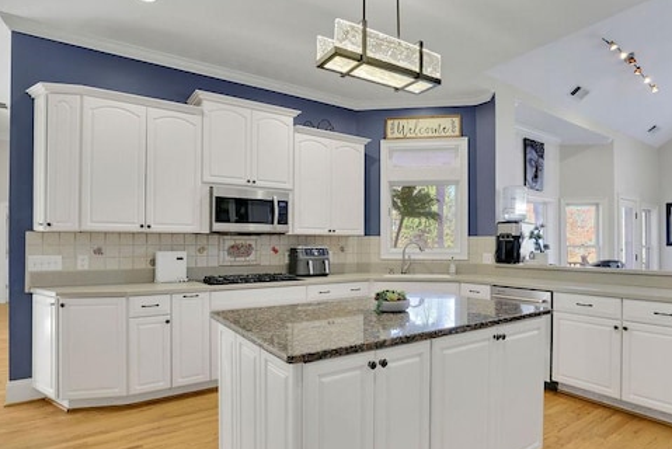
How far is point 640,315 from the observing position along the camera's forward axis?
109 inches

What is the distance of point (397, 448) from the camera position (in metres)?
1.61

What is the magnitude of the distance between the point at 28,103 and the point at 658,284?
5.13 meters

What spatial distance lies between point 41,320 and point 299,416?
2808mm

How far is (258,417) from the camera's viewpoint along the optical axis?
1.64 meters

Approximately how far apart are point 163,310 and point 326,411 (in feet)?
7.42

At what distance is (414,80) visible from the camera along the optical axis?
2043 millimetres

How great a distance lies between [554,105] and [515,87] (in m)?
0.98

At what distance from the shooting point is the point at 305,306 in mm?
2349

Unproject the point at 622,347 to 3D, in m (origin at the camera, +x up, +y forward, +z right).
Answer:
(-0.89, 2.86, 2.08)

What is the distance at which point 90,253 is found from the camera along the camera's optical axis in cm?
361

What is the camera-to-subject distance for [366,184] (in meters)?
5.13

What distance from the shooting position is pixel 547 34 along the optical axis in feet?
11.3

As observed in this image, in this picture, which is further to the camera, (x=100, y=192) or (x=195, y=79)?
(x=195, y=79)

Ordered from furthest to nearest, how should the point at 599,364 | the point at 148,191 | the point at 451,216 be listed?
the point at 451,216 → the point at 148,191 → the point at 599,364

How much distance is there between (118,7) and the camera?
3234mm

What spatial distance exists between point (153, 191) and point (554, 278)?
3674 millimetres

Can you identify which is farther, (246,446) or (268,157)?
(268,157)

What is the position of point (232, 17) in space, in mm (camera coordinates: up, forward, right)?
(1553, 3333, -772)

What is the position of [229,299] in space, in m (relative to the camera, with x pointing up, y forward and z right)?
(-0.63, 3.54, -0.88)

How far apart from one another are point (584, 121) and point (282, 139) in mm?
4561

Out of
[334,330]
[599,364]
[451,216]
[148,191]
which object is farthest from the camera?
[451,216]

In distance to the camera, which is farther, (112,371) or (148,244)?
(148,244)
